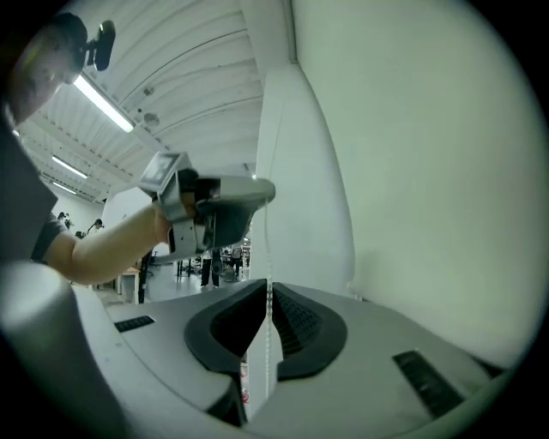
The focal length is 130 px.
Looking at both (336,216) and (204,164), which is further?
(204,164)

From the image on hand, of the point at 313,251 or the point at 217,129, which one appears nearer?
the point at 313,251

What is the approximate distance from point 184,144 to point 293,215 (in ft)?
7.216

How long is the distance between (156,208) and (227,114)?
5.392ft

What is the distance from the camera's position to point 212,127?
1.371 metres

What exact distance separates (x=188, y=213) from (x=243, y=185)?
0.243ft

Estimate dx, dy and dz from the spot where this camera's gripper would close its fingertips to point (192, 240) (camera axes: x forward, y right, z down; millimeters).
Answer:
(32, -86, -28)

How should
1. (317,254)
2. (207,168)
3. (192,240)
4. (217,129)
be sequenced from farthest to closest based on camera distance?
(207,168), (217,129), (317,254), (192,240)

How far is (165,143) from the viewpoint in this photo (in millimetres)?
1510

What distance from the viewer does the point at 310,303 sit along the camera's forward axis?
0.069m

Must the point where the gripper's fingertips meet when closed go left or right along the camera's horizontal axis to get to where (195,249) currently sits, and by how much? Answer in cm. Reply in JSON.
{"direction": "left", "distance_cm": 8.3}

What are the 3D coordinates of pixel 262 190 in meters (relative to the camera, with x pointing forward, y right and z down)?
(0.161, -0.011, -0.036)

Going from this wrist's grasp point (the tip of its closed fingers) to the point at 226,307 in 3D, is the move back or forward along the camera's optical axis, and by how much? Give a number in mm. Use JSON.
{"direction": "back", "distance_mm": 45}

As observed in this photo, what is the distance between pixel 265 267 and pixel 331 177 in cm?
26.1

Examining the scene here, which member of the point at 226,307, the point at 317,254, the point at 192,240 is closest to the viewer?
the point at 226,307

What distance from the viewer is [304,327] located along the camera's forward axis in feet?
0.209

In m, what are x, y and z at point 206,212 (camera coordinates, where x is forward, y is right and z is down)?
(0.165, -0.088, -0.009)

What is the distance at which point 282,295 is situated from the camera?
8.4 centimetres

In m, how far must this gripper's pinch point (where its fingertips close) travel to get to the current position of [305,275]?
0.176

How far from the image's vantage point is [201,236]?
146 millimetres

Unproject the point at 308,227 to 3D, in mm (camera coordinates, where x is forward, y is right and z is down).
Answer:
(275, 81, 19)

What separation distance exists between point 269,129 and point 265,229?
320mm

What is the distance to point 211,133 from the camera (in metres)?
1.466

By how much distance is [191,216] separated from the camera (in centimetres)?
14.2

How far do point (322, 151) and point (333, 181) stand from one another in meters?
0.097

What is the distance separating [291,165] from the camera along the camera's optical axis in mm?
321
